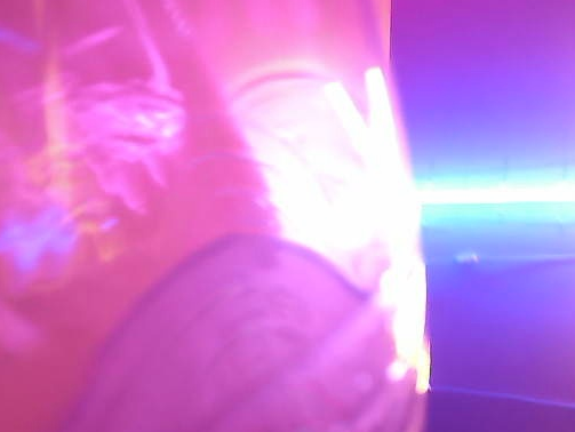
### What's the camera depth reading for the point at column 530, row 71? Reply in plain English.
Approximately 1.54 metres.

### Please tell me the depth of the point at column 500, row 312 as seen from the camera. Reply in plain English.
Depth: 1.53 metres.

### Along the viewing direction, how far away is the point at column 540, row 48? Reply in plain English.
Estimated at 1.54 metres.

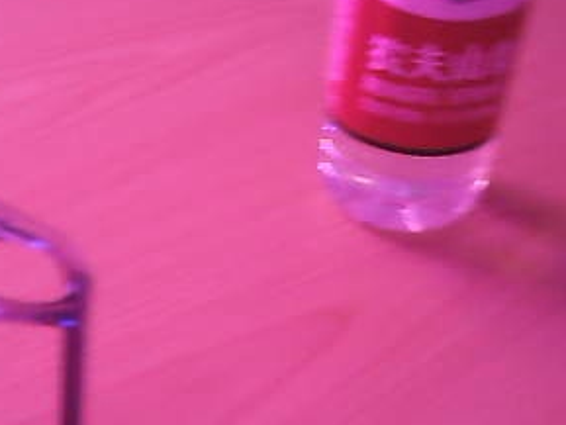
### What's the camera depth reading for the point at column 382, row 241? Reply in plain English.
Approximately 0.34 metres.

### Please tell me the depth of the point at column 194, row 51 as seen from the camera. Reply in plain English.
Depth: 0.46 metres.

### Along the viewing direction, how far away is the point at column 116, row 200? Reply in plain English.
Estimated at 0.35 metres.

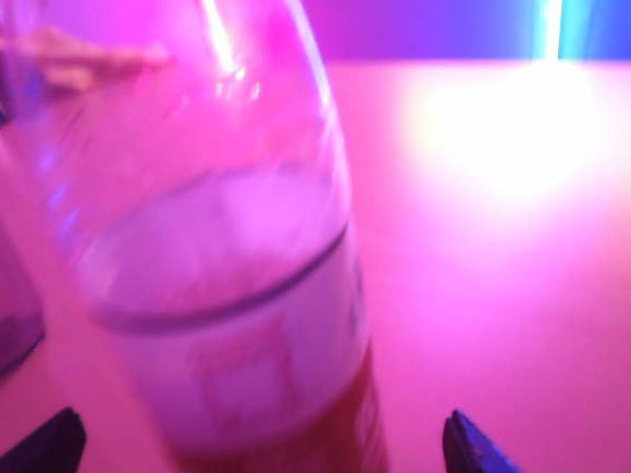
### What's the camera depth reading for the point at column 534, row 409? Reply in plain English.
Approximately 0.21 metres.

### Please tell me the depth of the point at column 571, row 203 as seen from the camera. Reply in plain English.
Depth: 0.33 metres.

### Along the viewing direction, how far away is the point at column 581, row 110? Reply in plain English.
Estimated at 0.44 metres.

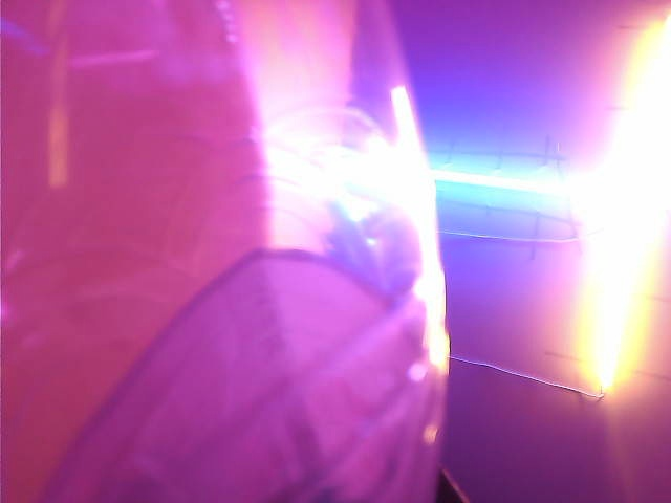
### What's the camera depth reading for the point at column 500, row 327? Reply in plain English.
Approximately 1.59 metres.

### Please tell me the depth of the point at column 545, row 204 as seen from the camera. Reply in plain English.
Depth: 1.55 metres.

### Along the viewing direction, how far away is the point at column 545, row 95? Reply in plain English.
Estimated at 1.54 metres.

